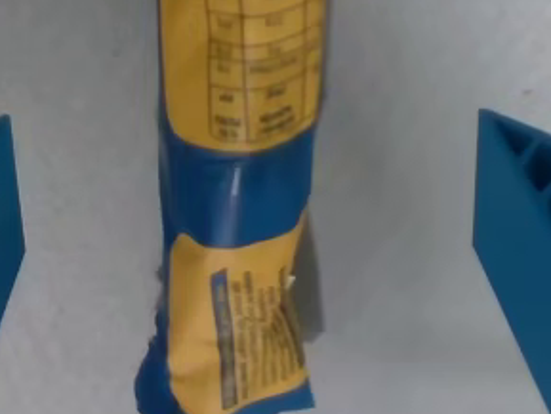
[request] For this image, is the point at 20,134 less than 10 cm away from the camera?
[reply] Nope
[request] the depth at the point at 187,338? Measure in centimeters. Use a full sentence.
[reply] Relative to the camera, the point at 187,338 sits at a depth of 24.9 cm.
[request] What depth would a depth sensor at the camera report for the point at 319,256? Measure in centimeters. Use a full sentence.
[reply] The estimated depth of the point at 319,256 from the camera is 27.7 cm.
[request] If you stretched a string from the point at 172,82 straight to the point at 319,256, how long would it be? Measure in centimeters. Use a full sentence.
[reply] The estimated distance from the point at 319,256 to the point at 172,82 is 7.2 cm.
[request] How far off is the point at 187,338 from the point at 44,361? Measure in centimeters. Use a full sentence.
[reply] The point at 44,361 and the point at 187,338 are 5.6 cm apart.
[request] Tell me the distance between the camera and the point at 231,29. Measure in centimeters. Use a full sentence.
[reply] The range from the camera to the point at 231,29 is 20.9 cm.
